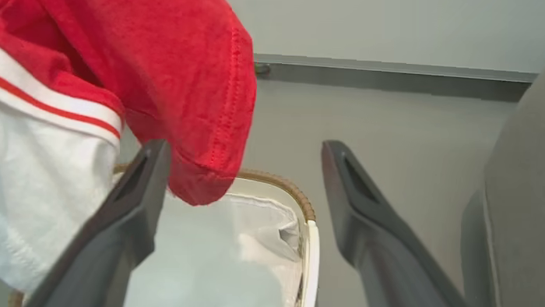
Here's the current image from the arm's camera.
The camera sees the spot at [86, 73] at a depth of 17.0 cm.
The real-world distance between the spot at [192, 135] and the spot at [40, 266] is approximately 8.6 cm.
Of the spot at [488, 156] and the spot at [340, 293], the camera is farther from the spot at [488, 156].
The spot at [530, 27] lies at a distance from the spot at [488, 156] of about 20.4 cm.
